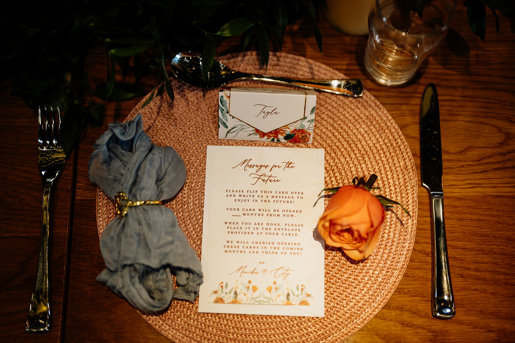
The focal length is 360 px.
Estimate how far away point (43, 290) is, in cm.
34.9
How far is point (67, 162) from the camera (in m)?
0.39
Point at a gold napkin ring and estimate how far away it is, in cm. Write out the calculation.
Position in the image: (129, 203)
Opposite edges: (114, 205), (162, 202)
Size in the image = sqrt((162 - 114)^2 + (205 - 202)^2) = 48 px
True size ≈ 4.6 cm
Distance = focal length * true size / size in the image = 360 * 4.6 / 48 = 34.5 cm
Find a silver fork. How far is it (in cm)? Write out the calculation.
Position in the image: (48, 176)
Opposite edges: (37, 330), (51, 108)
Size in the image = sqrt((51 - 37)^2 + (330 - 108)^2) = 222 px
True size ≈ 22.9 cm
Distance = focal length * true size / size in the image = 360 * 22.9 / 222 = 37.1 cm
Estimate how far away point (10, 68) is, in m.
0.38
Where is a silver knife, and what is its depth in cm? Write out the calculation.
Position in the image: (434, 200)
Opposite edges: (428, 85), (445, 317)
Size in the image = sqrt((445 - 428)^2 + (317 - 85)^2) = 233 px
True size ≈ 24.6 cm
Distance = focal length * true size / size in the image = 360 * 24.6 / 233 = 38.0 cm
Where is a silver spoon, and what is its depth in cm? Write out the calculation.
Position in the image: (225, 76)
Opposite edges: (171, 67), (363, 90)
Size in the image = sqrt((363 - 171)^2 + (90 - 67)^2) = 193 px
True size ≈ 21.4 cm
Distance = focal length * true size / size in the image = 360 * 21.4 / 193 = 39.9 cm
